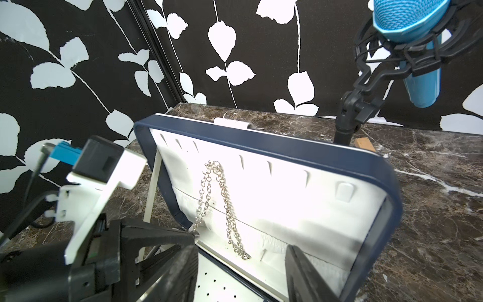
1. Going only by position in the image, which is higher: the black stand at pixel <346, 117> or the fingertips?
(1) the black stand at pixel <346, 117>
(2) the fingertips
(1)
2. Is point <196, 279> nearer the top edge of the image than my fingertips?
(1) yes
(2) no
(2)
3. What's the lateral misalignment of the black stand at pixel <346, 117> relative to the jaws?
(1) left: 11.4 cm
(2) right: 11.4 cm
(2)
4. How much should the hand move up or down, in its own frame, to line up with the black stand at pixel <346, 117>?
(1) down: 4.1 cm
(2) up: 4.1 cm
(2)
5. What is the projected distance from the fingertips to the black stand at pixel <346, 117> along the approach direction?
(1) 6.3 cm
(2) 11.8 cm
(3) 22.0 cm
(2)
